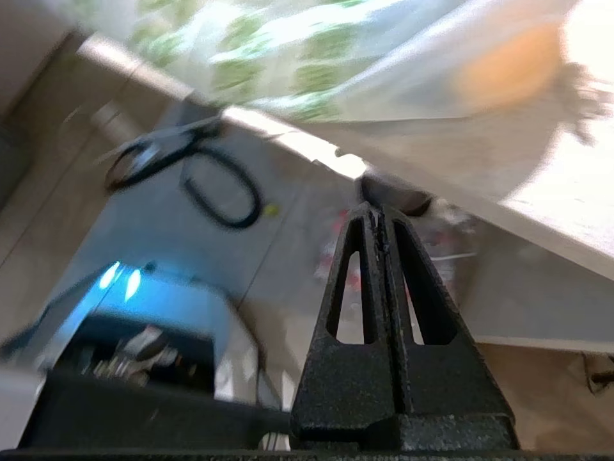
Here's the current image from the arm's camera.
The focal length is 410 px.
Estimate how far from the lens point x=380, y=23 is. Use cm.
Roughly 23.9cm from the viewpoint.
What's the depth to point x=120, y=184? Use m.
The depth is 1.186m.
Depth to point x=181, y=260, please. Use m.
Around 1.130m.
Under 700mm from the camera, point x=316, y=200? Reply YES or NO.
NO.
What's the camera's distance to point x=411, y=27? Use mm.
It's 236mm away.
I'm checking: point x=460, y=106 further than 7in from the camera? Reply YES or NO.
YES.
